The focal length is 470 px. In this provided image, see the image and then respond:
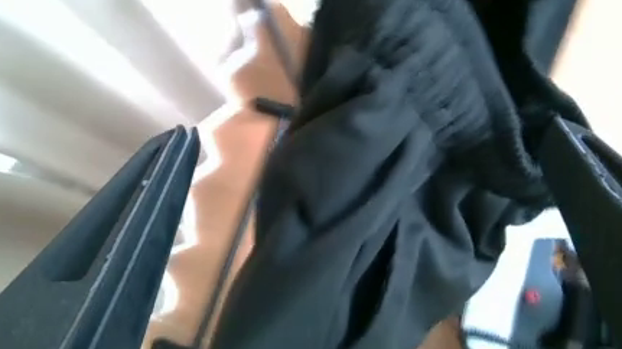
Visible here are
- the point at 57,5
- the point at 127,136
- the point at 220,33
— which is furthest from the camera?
the point at 220,33

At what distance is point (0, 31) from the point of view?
0.743 m

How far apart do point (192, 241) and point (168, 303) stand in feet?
0.612

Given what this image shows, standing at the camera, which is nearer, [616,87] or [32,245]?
[32,245]

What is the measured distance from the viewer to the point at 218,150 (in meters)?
1.486

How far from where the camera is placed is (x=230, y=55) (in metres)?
1.529

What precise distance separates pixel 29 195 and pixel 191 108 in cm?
61.6

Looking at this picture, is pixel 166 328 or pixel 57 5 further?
pixel 166 328

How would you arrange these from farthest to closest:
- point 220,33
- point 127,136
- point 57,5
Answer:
point 220,33 > point 127,136 > point 57,5

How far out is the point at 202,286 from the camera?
138.1 centimetres

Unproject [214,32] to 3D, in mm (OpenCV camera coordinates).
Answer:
(-285, -421, 1394)

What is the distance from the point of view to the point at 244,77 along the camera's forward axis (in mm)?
1540

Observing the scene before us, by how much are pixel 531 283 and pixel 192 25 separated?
1.048m

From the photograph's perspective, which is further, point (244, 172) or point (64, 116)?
point (244, 172)

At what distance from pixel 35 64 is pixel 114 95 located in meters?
0.200

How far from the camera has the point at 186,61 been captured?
1.244 meters

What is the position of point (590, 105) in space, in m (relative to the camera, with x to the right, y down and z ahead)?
(0.787, -0.193, 1.274)

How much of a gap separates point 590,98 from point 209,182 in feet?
3.746

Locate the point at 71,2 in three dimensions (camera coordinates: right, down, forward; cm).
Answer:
(-45.1, -32.6, 89.6)

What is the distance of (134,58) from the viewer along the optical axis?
1118 mm

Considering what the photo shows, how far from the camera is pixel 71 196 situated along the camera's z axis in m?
0.950

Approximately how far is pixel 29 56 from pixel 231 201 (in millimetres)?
720

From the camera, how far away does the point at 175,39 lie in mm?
1157
